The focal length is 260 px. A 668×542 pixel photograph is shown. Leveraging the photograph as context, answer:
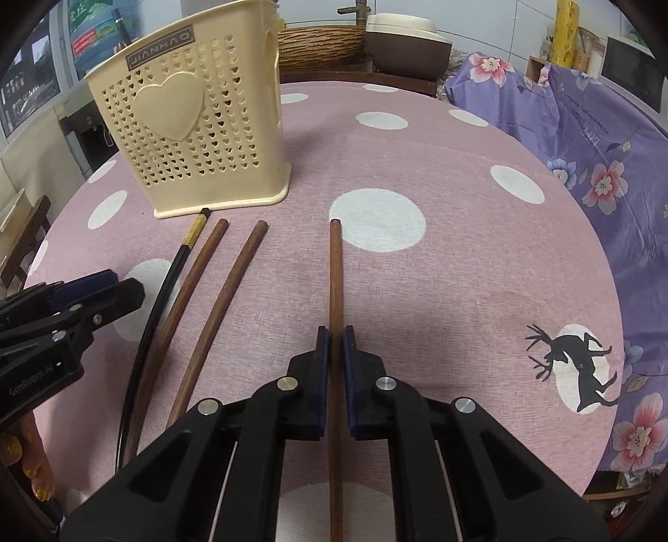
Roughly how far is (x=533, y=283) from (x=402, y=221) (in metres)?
0.11

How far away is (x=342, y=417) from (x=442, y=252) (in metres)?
0.12

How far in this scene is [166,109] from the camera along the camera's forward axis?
4.58 inches

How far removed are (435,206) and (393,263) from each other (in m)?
0.07

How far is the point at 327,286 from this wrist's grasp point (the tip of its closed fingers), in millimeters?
35

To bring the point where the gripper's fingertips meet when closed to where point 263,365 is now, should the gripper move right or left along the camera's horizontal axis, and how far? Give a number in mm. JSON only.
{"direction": "left", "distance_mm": 38}

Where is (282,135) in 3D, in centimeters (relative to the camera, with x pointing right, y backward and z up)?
(-4.3, -18.6, 10.9)

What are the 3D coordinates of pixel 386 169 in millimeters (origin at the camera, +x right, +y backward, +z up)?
(49, -224, 93)

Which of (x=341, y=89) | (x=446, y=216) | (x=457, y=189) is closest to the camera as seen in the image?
(x=446, y=216)

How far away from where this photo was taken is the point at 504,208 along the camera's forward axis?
0.636 ft

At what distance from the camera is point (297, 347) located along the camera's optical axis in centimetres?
12.9

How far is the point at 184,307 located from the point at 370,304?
0.12 m

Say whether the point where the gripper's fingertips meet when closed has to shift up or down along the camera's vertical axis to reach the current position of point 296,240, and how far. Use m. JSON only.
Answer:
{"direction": "up", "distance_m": 0.056}

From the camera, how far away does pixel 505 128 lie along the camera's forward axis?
492mm

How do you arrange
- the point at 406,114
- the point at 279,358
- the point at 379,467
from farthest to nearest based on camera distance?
the point at 406,114
the point at 279,358
the point at 379,467

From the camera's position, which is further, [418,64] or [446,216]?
[418,64]

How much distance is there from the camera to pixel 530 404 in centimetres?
9.9

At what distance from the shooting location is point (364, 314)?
0.14m

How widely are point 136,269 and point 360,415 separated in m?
0.20

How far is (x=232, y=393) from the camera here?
0.11m

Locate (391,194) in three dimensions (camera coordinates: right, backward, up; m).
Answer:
(0.047, -0.202, 0.062)

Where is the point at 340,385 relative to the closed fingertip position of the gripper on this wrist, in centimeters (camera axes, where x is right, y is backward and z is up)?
(0.2, 1.2, -2.1)

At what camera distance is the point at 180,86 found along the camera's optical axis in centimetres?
10.6

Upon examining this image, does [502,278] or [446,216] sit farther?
[446,216]

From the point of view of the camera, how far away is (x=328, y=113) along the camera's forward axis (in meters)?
0.32

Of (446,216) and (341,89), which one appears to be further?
(341,89)

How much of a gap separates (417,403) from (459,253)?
12.7cm
